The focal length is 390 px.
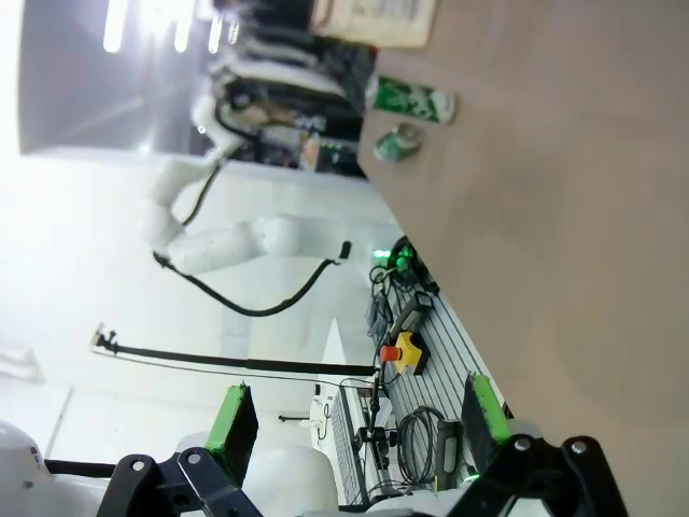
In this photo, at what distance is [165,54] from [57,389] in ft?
7.654

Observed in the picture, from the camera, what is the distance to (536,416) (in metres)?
0.324

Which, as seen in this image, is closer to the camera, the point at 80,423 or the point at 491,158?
the point at 491,158

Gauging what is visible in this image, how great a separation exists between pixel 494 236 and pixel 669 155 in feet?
0.790

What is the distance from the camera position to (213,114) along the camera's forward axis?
1033mm

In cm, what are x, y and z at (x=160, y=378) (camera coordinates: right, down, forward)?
(-123.1, 73.4, 230.7)

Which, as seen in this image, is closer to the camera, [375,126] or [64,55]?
[375,126]

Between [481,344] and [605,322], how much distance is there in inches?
7.37

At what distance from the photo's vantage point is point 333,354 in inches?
57.10

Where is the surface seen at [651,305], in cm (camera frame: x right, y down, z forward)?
(21.6, 2.7, 22.0)

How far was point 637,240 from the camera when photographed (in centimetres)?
23.8

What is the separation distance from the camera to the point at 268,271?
2026 mm

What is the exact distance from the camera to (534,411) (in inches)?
12.92

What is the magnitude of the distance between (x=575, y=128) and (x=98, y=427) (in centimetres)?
282.5

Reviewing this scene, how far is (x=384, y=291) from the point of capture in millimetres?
1153

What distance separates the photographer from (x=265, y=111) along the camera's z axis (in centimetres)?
181.6

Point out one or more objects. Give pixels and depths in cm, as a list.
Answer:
- basket (371, 16): 64.3 cm

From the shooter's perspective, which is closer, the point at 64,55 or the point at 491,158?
the point at 491,158
